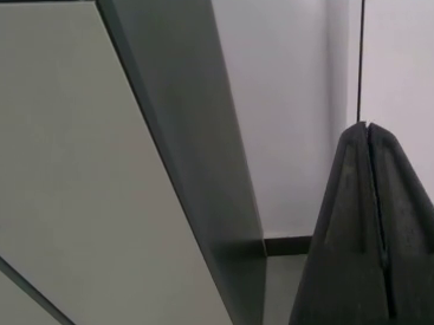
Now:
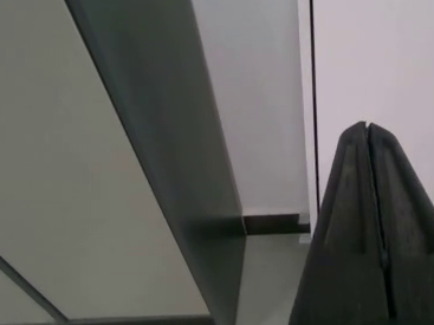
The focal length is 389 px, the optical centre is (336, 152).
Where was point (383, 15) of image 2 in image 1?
[425, 84]
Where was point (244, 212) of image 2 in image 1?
[264, 235]
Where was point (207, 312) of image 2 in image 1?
out of view
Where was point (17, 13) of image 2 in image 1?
[78, 89]
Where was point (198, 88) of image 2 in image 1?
[227, 125]
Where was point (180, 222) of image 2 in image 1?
[216, 262]
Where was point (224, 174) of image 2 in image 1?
[248, 202]
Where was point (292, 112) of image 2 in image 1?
[315, 143]
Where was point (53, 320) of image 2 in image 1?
out of view
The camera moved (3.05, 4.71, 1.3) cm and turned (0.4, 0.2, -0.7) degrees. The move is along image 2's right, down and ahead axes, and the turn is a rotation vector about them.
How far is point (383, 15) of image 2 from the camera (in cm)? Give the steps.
Same point in image 1: (425, 84)
Lens distortion: small
Without the rotation = (425, 84) rotated by (-0.4, -0.2, 0.7) degrees = (424, 88)
Disparity in y = 88 - 15 = 73 px
Pixels from centre = 88 - 152 = -64 px
Depth = (focal length * move down - pixels from centre * move ahead) / disparity = (389 * 4.71 - (-64) * 1.3) / 73 = (1832.19 - (-83.2)) / 73 = 1915.39 / 73 = 26.2 cm
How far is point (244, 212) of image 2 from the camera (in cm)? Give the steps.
Same point in image 1: (264, 235)
Lens distortion: small
Without the rotation = (264, 235) rotated by (-0.4, -0.2, 0.7) degrees = (261, 237)
Disparity in y = 237 - 212 = 25 px
Pixels from centre = 237 - 152 = 85 px
Depth = (focal length * move down - pixels from centre * move ahead) / disparity = (389 * 4.71 - 85 * 1.3) / 25 = (1832.19 - 110.5) / 25 = 1721.69 / 25 = 68.9 cm
